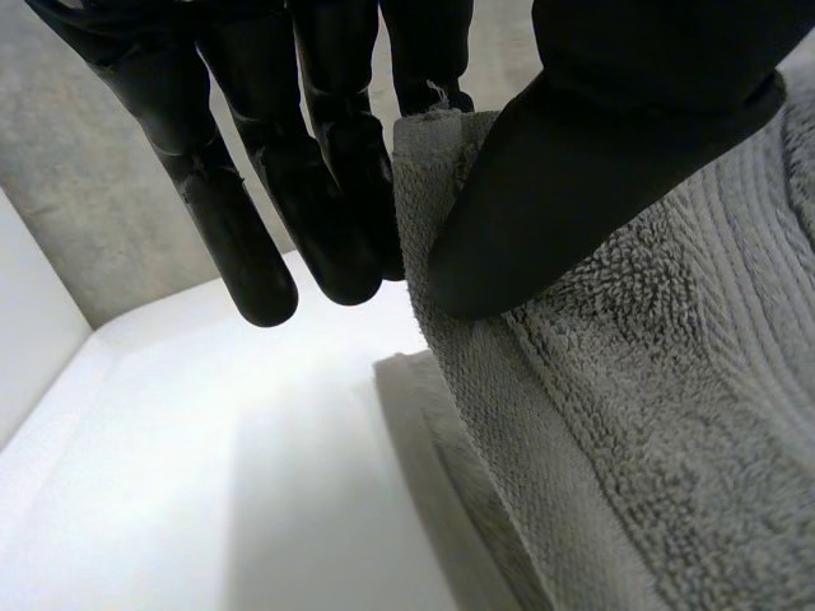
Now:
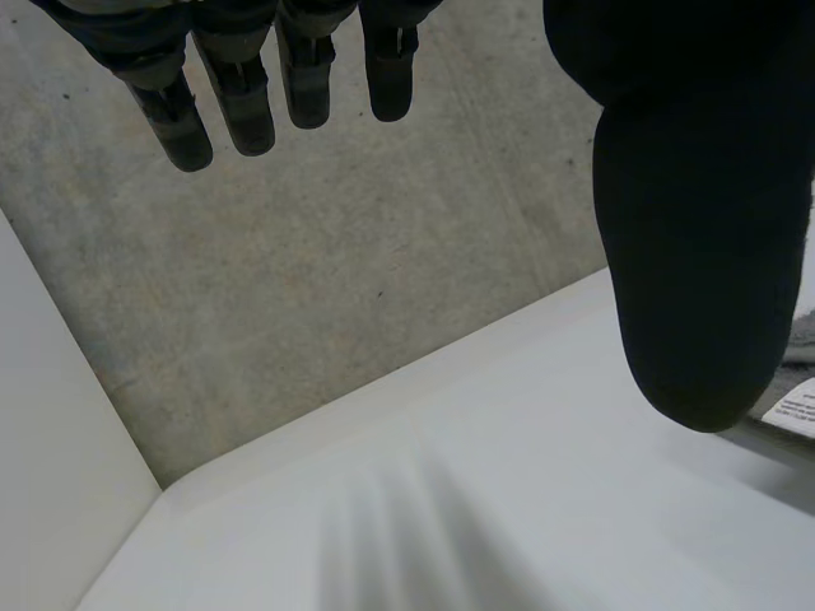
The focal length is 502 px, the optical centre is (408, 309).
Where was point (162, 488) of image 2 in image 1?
[93, 328]
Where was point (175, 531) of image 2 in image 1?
[118, 371]
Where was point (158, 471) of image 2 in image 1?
[88, 311]
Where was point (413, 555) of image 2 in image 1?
[398, 406]
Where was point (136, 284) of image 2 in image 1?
[54, 90]
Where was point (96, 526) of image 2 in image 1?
[24, 360]
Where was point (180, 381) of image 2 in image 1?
[112, 214]
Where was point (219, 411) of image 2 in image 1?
[158, 253]
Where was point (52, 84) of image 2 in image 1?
out of view
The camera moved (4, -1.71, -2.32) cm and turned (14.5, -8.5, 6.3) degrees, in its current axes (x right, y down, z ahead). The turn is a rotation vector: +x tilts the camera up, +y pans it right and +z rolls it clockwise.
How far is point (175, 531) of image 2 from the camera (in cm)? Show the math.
Same point in image 1: (118, 371)
Lens distortion: small
With the camera's turn undone = (118, 371) rotated by (-14.5, 8.5, -6.3) degrees = (209, 526)
Shift in x = 209 - 175 = 34 px
Pixels from centre = 209 - 408 = -199 px
Depth = (focal length * move right - pixels from centre * move ahead) / shift = (502 * 4 - (-199) * (-2.32)) / 34 = (2008 - 461.68) / 34 = 1546.32 / 34 = 45.5 cm
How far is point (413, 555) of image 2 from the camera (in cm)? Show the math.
Same point in image 1: (398, 406)
Lens distortion: small
With the camera's turn undone = (398, 406) rotated by (-14.5, 8.5, -6.3) degrees = (495, 546)
Shift in x = 495 - 413 = 82 px
Pixels from centre = 495 - 408 = 87 px
Depth = (focal length * move right - pixels from centre * move ahead) / shift = (502 * 4 - 87 * (-2.32)) / 82 = (2008 - (-201.84)) / 82 = 2209.84 / 82 = 26.9 cm
